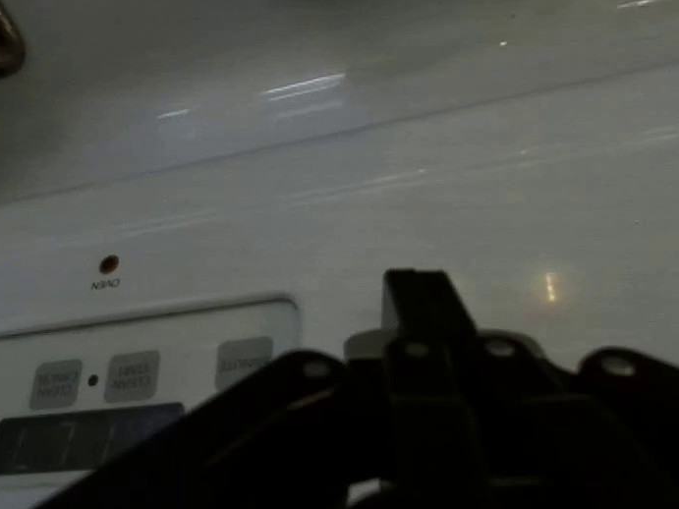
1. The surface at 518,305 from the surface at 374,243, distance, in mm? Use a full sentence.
As the crow flies, the surface at 518,305 to the surface at 374,243 is 47 millimetres.
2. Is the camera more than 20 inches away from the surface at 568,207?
No
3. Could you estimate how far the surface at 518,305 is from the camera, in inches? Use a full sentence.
In camera coordinates, the surface at 518,305 has a depth of 7.9 inches.
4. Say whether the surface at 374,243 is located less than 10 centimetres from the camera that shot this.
No
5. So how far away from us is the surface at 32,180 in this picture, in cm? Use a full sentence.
The surface at 32,180 lies at roughly 38.6 centimetres from the camera.
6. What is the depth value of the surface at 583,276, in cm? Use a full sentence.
The surface at 583,276 has a depth from the camera of 19.8 centimetres.
